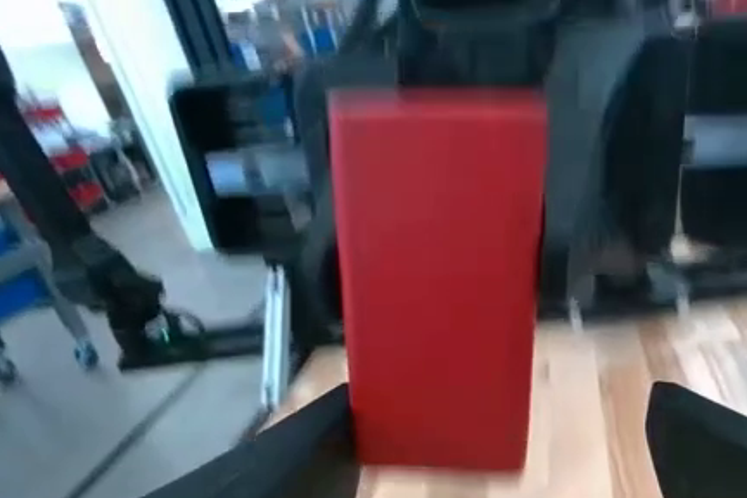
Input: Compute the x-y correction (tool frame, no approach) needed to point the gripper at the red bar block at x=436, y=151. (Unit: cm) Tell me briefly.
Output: Shift it 1.4 cm left and 4.9 cm up.
